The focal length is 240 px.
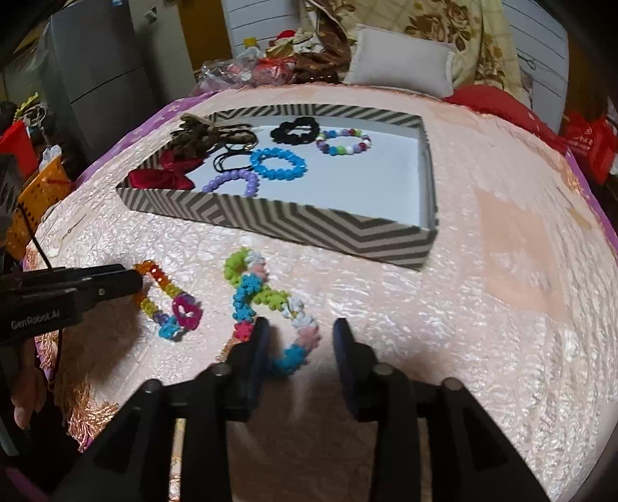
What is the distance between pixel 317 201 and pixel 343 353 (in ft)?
0.445

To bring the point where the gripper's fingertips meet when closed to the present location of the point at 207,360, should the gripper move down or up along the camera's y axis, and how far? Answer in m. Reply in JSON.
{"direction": "down", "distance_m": 0.020}

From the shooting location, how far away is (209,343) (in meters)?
0.130

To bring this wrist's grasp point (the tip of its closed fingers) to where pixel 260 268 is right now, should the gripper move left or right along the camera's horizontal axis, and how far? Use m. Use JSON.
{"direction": "left", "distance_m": 0.027}

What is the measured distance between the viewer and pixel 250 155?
0.265m

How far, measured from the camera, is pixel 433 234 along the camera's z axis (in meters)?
0.114

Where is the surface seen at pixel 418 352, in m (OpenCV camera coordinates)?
(0.066, 0.049, 0.112)

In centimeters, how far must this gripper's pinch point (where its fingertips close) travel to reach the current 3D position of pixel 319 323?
1.1

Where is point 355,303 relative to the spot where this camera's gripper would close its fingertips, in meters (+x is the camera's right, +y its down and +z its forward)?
(0.032, -0.013, 0.006)

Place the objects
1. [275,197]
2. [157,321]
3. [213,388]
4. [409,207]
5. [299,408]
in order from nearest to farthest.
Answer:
[213,388], [299,408], [157,321], [409,207], [275,197]

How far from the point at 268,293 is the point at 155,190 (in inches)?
5.71

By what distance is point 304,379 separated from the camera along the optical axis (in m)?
0.112

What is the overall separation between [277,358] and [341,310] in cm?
4.6

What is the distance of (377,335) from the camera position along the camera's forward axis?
122 mm

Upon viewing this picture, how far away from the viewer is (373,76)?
624 millimetres

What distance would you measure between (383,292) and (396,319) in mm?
19

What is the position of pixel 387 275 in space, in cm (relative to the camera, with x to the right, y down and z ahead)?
(5.7, 0.7, 14.5)

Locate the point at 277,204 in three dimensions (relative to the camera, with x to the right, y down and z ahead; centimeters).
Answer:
(-1.3, -3.6, 14.1)

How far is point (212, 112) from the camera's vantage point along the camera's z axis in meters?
0.487

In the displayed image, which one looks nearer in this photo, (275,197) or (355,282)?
(355,282)

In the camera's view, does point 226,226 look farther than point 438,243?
Yes

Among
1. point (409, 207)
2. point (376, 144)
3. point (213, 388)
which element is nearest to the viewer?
point (213, 388)

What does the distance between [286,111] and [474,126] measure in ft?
1.186

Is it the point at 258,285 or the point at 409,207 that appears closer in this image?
the point at 258,285

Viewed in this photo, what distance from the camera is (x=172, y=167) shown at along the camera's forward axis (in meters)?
0.247

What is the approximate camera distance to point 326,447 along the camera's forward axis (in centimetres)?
8.9

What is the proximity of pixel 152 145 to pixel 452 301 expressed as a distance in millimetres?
592
